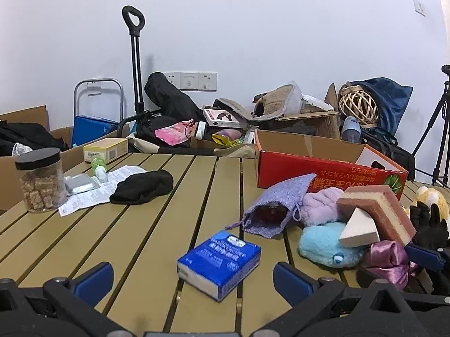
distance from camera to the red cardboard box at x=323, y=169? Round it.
42 centimetres

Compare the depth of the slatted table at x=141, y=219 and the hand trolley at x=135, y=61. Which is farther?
The hand trolley

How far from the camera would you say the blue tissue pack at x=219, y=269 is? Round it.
23 centimetres

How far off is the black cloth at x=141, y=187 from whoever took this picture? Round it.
42 centimetres

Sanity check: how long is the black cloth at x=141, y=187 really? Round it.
11 centimetres

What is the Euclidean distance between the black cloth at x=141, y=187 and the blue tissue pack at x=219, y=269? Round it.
24 centimetres

